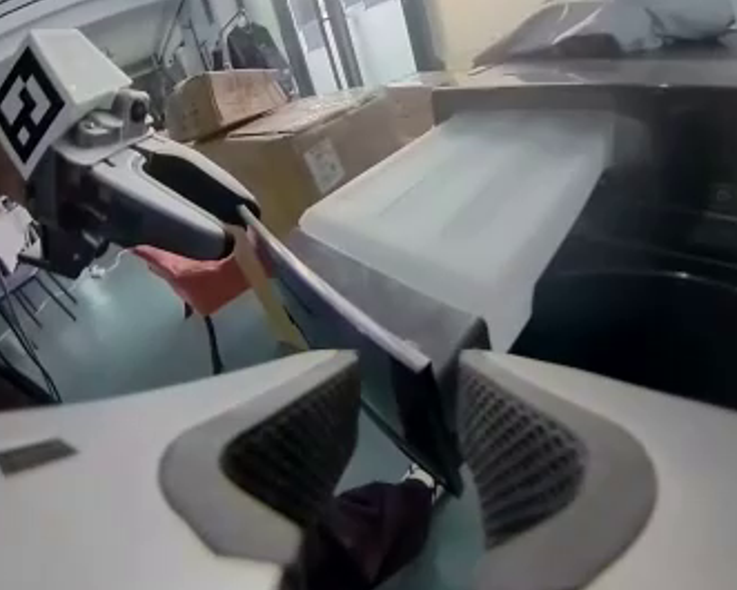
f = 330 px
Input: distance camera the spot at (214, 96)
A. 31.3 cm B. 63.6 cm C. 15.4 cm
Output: B
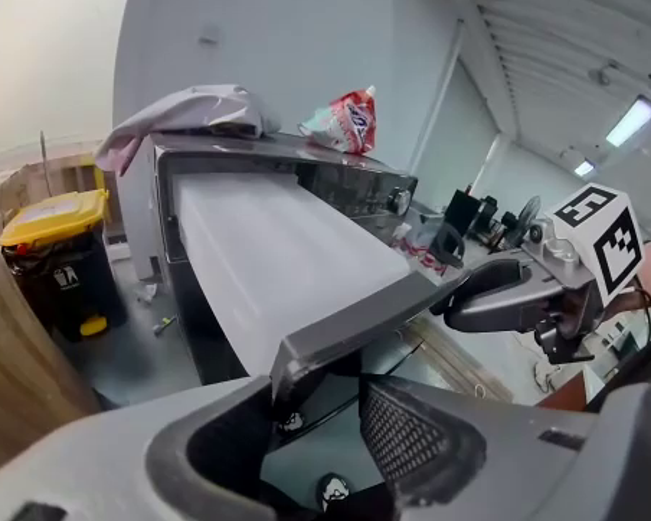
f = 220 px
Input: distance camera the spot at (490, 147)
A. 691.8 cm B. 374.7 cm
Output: B
